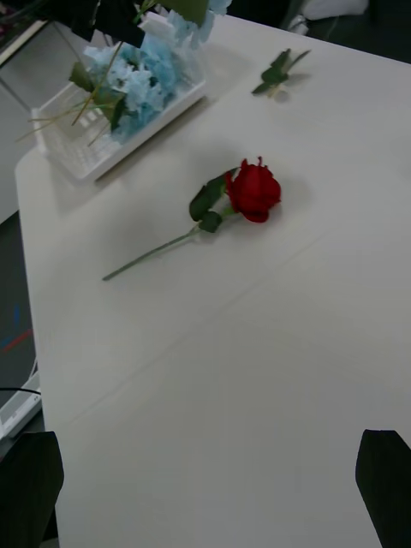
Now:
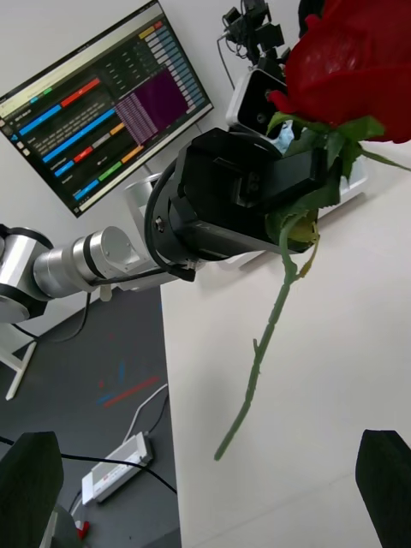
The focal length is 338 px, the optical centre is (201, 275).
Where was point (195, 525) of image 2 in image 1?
[56, 416]
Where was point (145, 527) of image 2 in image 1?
hidden
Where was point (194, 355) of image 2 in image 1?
[53, 275]
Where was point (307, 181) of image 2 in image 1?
moved
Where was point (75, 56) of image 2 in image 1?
out of view
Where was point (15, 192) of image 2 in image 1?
out of view
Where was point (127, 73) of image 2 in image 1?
out of view
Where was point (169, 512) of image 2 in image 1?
hidden
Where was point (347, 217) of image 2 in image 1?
[191, 122]
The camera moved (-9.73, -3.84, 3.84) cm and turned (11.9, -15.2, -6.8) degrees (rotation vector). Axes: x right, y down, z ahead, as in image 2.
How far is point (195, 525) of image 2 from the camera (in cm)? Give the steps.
Match in image 1: (56, 416)
Lens distortion: too large to triangulate
Depth by eye ≈ 41.0 cm
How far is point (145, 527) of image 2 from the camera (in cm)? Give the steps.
Match in image 1: hidden, so can't triangulate
Depth by eye ≈ 125.1 cm
